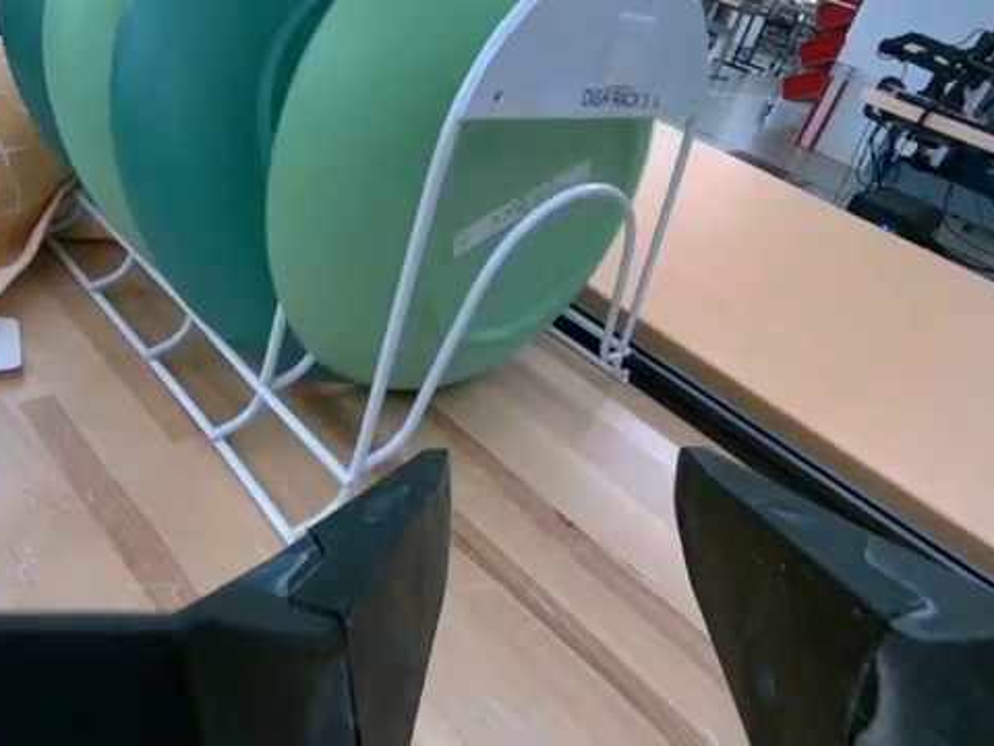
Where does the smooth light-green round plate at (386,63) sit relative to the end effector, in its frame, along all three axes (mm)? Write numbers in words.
Left forty-eight millimetres, then up seventy-two millimetres, then forward one hundred thirty-nine millimetres.
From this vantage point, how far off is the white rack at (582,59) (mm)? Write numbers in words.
Two hundred thirty-nine millimetres.
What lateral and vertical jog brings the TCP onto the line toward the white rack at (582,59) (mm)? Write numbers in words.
Right eighteen millimetres, then up seventy-five millimetres.
